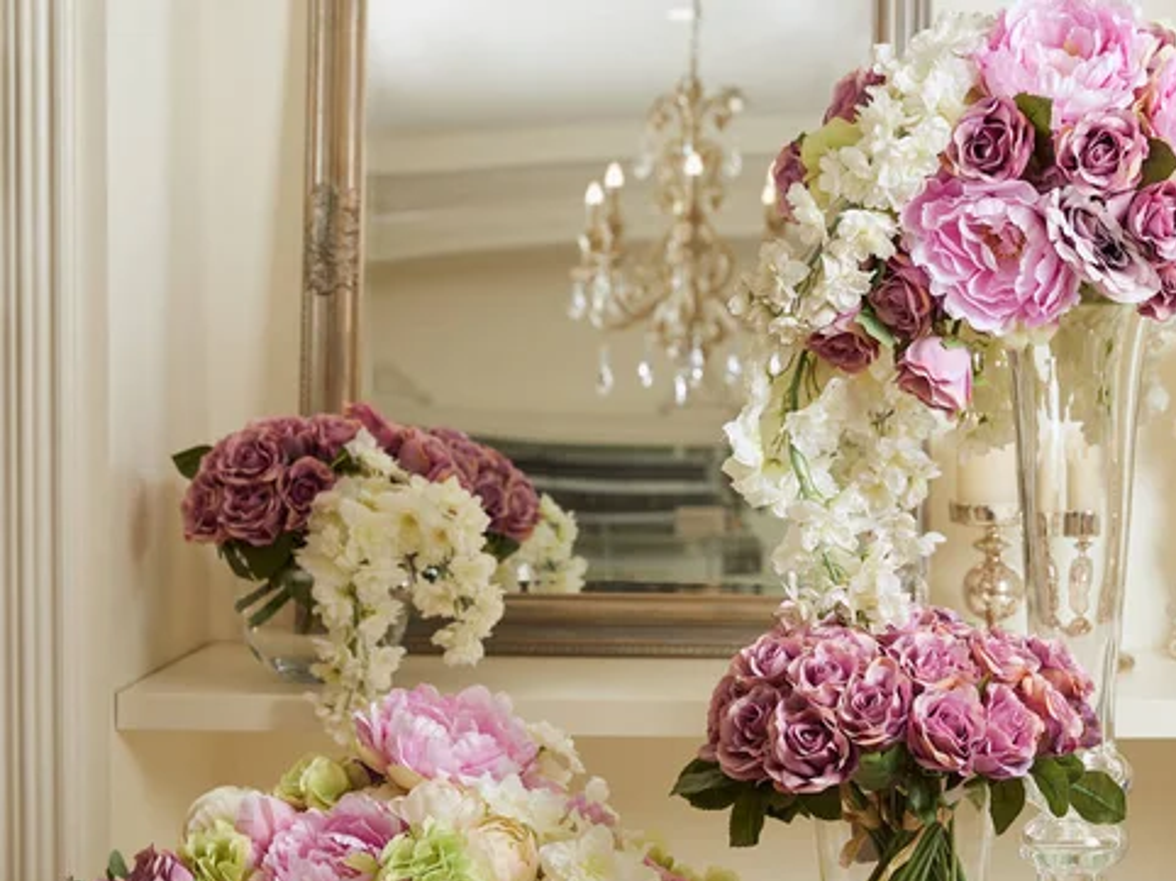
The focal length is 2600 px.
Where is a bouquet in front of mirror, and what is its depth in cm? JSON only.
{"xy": [899, 750], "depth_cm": 174.7}
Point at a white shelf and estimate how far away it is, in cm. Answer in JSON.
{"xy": [684, 691], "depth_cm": 250.5}
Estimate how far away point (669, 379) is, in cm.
274.6
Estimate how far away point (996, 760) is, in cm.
173.0
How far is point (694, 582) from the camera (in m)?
2.727
